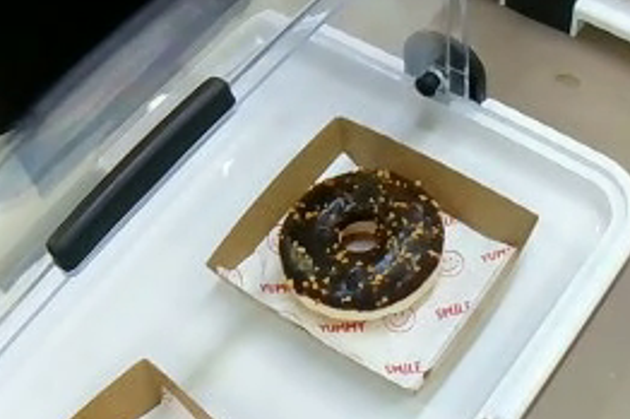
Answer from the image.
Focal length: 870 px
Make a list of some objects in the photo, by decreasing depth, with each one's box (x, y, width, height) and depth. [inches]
brown cardboard box: [207, 118, 332, 255]; 20.0 in
chocolate frosted donut: [279, 169, 166, 151]; 19.0 in

